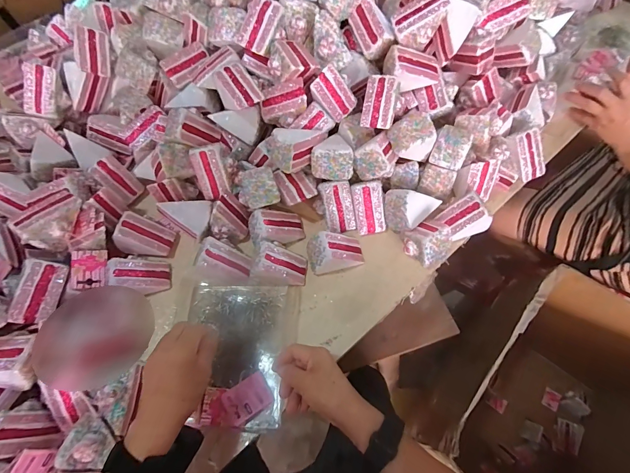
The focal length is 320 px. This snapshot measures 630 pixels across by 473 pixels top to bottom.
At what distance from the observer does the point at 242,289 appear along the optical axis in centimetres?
53.8

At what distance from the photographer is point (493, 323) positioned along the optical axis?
881 mm

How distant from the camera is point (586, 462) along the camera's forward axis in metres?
1.006

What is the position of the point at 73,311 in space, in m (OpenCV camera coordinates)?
(-0.351, 0.109, 0.469)

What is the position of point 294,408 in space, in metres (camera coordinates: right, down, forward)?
(-0.026, 0.221, 0.415)

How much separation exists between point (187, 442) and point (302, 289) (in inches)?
10.05

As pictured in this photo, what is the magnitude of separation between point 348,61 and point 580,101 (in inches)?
18.28

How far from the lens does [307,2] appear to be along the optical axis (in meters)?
0.550

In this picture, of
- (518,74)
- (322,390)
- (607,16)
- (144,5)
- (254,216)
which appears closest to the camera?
(322,390)

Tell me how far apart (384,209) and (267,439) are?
36.85 inches

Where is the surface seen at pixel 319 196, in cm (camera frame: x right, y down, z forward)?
(0.8, -7.0, 56.5)

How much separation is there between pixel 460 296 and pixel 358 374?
63.8 centimetres

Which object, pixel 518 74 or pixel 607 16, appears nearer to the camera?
pixel 518 74

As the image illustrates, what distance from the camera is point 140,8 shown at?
1.940ft

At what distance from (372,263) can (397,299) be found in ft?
0.246

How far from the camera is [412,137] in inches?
20.27

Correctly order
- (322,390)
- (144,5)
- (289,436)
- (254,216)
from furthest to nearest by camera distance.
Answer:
(289,436)
(144,5)
(254,216)
(322,390)

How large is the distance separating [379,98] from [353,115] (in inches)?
2.11

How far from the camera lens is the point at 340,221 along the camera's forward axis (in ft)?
1.867

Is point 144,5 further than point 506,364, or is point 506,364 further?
point 506,364

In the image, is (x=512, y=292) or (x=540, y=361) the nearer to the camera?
(x=512, y=292)

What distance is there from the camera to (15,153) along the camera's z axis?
61.6 cm

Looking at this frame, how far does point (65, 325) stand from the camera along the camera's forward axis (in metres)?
0.462
